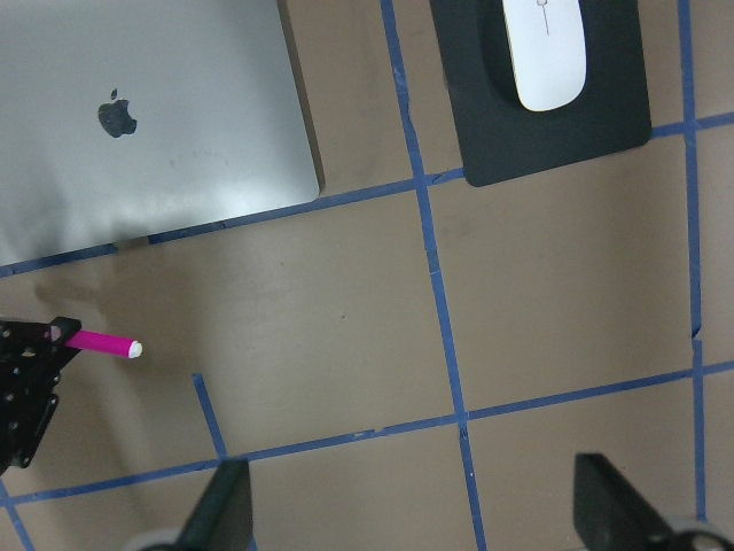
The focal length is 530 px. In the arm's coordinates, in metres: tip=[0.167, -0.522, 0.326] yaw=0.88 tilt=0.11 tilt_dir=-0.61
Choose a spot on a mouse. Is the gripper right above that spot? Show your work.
Mouse: pixel (533, 39)
Where the gripper would land: (381, 263)
Gap right in the picture ≈ 0.122 m
Gap up in the picture ≈ 0.181 m
Picture right, in the arm's axes = (cos(yaw), sin(yaw)) = (cos(0.88), sin(0.88)) = (0.637, 0.771)
Picture up, in the arm's axes = (-sin(yaw), cos(yaw)) = (-0.771, 0.637)
Move = gap right × picture right + gap up × picture up = 0.122 × (0.637, 0.771) + 0.181 × (-0.771, 0.637) = (-0.062, 0.209) m
Target = tip + move = (0.167, -0.522) + (-0.062, 0.209) = (0.105, -0.313) m
Distance to move = √((-0.062)² + 0.209²) = 0.218 m
Lined up (within 0.02 m)? 0.218 ≥ 0.02, so no
